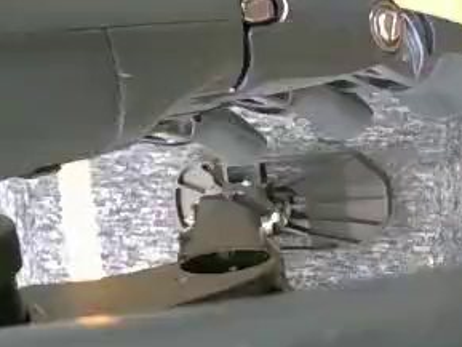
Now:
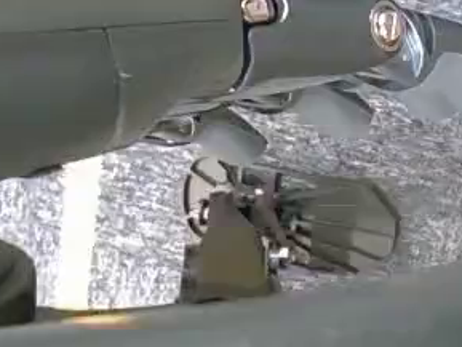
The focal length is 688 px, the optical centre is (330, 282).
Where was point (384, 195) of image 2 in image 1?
[369, 161]
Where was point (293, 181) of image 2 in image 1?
[279, 170]
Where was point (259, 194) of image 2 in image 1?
[248, 186]
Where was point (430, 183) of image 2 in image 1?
[411, 136]
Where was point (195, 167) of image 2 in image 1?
[183, 180]
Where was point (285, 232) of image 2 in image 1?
[282, 219]
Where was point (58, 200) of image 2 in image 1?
[61, 248]
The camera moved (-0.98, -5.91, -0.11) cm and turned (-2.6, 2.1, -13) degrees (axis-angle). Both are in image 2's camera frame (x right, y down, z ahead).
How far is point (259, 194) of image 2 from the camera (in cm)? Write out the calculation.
In image 1: (248, 186)
Lens distortion: small
With the camera's turn undone = (248, 186) rotated by (2.6, -2.1, 13) degrees = (249, 135)
Parallax in y = 135 - 194 = -59 px
Pixels from centre = 135 - 282 = -147 px
Depth = (focal length × move down - pixels from centre × move ahead) / parallax = (688 × (-5.91) - (-147) × (-0.11)) / (-59) = (-4066.08 - 16.17) / (-59) = -4082.25 / (-59) = 69.2 cm
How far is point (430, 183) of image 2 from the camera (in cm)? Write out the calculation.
In image 1: (411, 136)
Lens distortion: small
With the camera's turn undone = (411, 136) rotated by (2.6, -2.1, 13) degrees = (421, 123)
Parallax in y = 123 - 183 = -60 px
Pixels from centre = 123 - 282 = -159 px
Depth = (focal length × move down - pixels from centre × move ahead) / parallax = (688 × (-5.91) - (-159) × (-0.11)) / (-60) = (-4066.08 - 17.49) / (-60) = -4083.57 / (-60) = 68.1 cm
